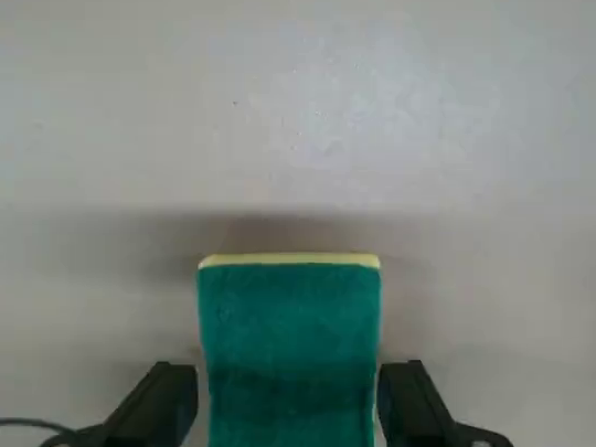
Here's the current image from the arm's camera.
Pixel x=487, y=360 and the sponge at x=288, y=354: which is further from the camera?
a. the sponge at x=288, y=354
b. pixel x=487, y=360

b. pixel x=487, y=360

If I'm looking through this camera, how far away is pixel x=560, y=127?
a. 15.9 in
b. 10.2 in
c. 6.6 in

c. 6.6 in

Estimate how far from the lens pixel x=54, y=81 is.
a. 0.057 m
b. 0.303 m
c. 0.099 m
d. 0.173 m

d. 0.173 m

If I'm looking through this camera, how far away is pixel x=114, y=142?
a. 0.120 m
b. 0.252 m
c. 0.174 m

c. 0.174 m

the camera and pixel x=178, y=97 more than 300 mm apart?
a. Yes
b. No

b. No

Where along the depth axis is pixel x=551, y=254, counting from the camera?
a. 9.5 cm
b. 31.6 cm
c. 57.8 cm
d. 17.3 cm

d. 17.3 cm

